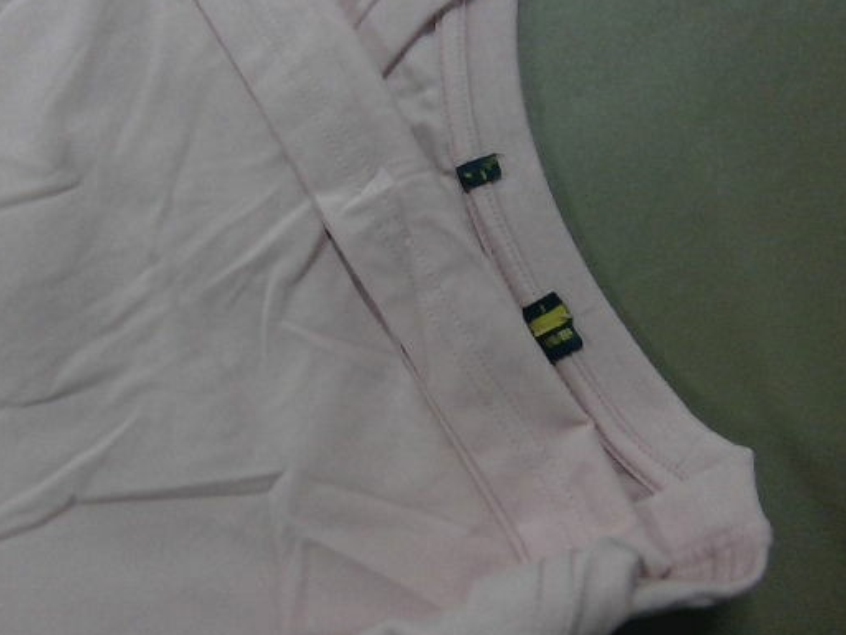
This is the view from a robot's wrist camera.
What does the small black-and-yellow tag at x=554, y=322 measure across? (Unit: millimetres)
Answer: 12 millimetres.
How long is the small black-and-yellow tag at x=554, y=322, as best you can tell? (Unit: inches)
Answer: 0.7 inches.
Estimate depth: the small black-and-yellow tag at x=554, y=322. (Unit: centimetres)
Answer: 22.3 centimetres.
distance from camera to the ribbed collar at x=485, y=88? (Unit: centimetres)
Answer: 22.8 centimetres.
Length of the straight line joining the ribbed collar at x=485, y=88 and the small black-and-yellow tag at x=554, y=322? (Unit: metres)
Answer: 0.073 metres.
